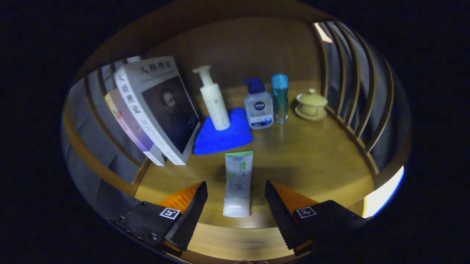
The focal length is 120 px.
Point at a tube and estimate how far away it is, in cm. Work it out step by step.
Location: (238, 183)
Edges: (225, 183), (251, 184)
Size in pixels = √((251 − 225)² + (184 − 183)²) = 26 px
Actual size ≈ 4.0 cm
Distance = focal length × actual size ÷ size in pixels = 120 × 4.0 ÷ 26 = 18.5 cm
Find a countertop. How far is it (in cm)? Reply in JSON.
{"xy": [323, 161], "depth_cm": 17.9}
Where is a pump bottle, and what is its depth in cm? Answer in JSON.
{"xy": [214, 101], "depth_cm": 24.7}
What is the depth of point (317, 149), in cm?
20.4
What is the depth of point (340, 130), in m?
0.220
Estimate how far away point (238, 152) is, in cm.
24.1
